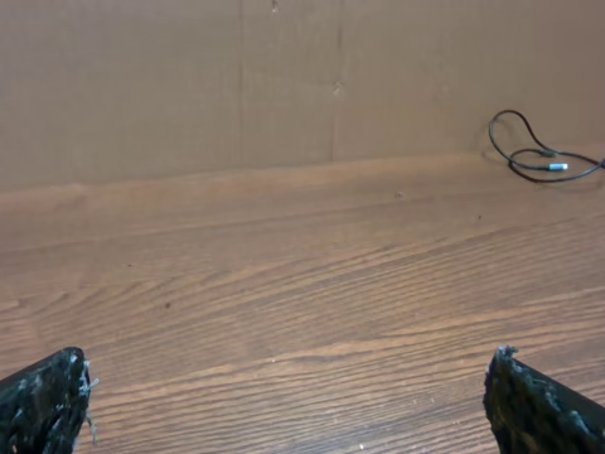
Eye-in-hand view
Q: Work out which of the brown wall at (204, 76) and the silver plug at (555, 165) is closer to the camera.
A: The brown wall.
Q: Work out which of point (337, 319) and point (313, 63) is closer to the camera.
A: Point (337, 319).
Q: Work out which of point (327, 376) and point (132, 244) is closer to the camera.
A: Point (327, 376).
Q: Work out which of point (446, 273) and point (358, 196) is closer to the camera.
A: Point (446, 273).
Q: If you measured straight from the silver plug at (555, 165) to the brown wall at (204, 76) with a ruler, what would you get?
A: 57.0 centimeters or so.
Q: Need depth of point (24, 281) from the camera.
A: I'd estimate 37.5 centimeters.
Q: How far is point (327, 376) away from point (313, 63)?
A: About 45.5 centimeters, straight-line.
